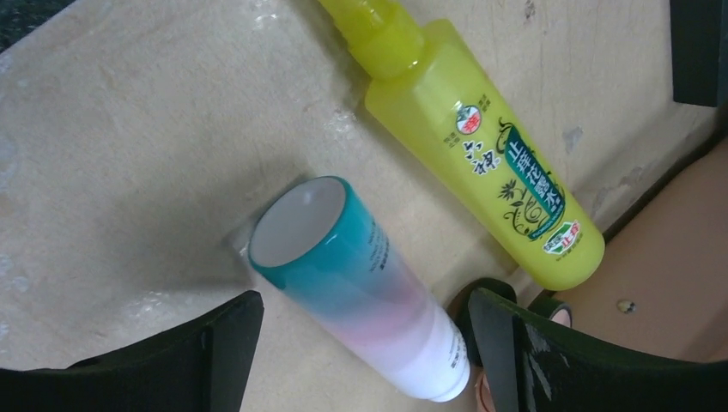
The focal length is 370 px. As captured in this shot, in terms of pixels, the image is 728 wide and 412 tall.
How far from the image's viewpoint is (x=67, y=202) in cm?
11.9

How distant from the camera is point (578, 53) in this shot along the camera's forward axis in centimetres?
19.3

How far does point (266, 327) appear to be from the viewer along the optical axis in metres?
0.106

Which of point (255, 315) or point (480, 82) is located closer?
point (255, 315)

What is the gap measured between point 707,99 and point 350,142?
25.4 centimetres

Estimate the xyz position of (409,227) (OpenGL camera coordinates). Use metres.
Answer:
(0.020, -0.009, -0.194)

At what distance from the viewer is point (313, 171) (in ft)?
0.505

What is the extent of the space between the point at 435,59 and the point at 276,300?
0.309 feet

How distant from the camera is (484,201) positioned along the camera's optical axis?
161 millimetres

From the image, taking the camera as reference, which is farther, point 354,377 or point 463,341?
point 354,377

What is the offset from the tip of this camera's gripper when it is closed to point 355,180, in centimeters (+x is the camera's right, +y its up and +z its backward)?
(-0.5, 4.0, -1.7)

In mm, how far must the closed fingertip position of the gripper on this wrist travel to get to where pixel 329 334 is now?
72

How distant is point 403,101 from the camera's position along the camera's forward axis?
131mm

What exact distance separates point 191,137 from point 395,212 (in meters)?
0.096

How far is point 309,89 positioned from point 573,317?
210 mm

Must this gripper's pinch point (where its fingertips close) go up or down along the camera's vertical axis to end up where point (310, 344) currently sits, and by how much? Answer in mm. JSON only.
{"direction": "down", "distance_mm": 45}

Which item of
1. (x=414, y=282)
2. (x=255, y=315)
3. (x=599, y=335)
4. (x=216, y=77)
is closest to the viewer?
(x=255, y=315)

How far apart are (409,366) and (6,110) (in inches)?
6.30

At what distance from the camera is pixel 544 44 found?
17.9 centimetres

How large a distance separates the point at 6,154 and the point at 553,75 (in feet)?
0.733

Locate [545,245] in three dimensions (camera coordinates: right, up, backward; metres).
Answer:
(0.086, -0.017, -0.183)

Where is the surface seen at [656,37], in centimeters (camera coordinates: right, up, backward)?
(16.7, 10.2, -21.6)

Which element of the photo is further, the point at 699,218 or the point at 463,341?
the point at 699,218

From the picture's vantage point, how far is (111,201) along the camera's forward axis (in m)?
0.124

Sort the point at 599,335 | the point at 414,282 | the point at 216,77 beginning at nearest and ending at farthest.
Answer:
the point at 216,77, the point at 414,282, the point at 599,335

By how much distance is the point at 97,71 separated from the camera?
10.7 cm

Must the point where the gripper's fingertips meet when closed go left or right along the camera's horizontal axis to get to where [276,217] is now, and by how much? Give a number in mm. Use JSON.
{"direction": "left", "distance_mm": 32}
